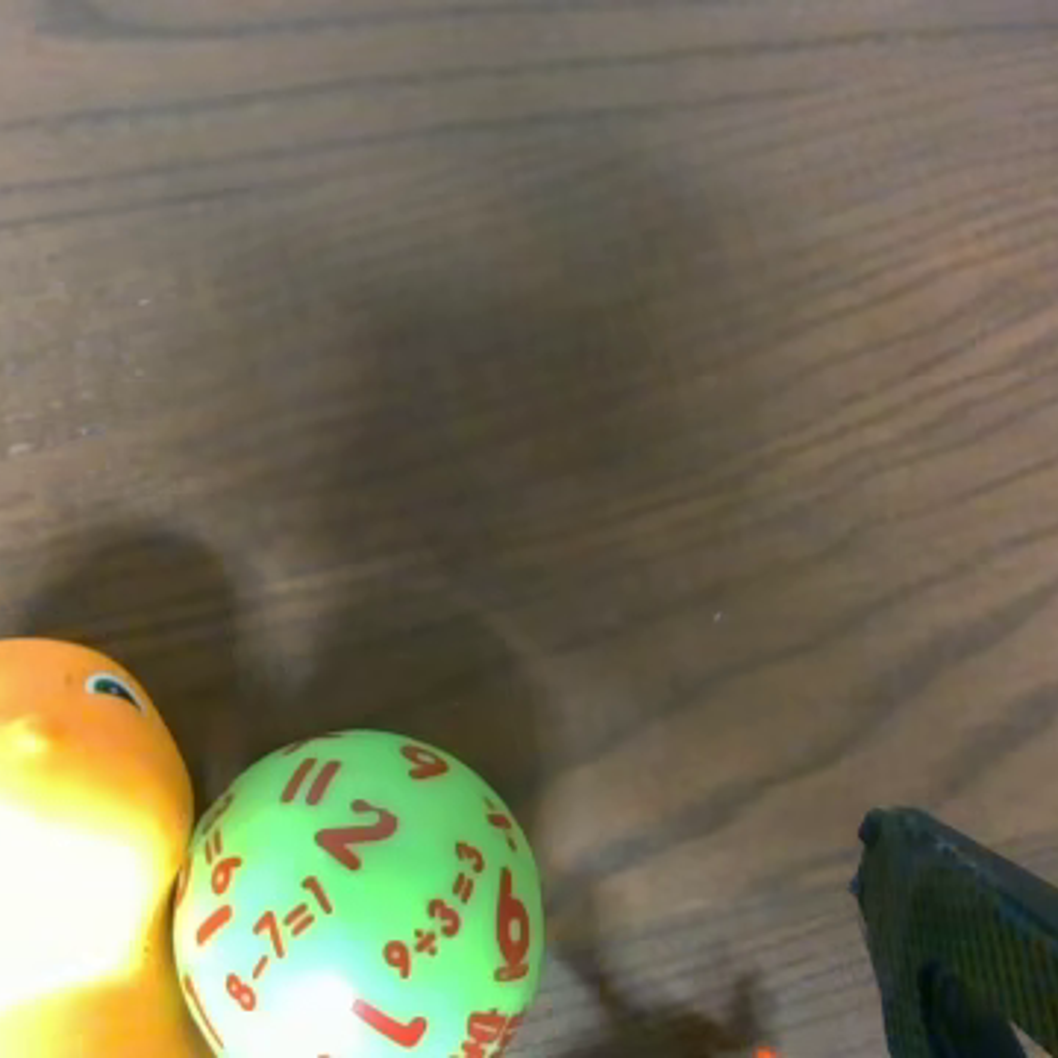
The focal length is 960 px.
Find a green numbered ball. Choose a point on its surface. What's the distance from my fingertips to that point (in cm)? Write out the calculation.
Where the fingertips would meet: at (400, 875), depth ≈ 9.5 cm
Green numbered ball: at (362, 880), depth ≈ 14.7 cm
Forward = object depth - fingertip depth = 14.7 - 9.5 = 5.2 cm
Right of the fingertips ≈ -0.6 cm
Down from the fingertips ≈ 2.0 cm
Total distance = √(forward² + right² + down²) = √(5.2² + (-0.6)² + 2.0²) = 5.6 cm
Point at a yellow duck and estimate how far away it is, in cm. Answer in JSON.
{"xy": [22, 724], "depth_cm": 15.6}
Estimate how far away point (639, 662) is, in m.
0.22
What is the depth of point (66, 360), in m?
0.24
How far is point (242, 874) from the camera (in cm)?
15.3
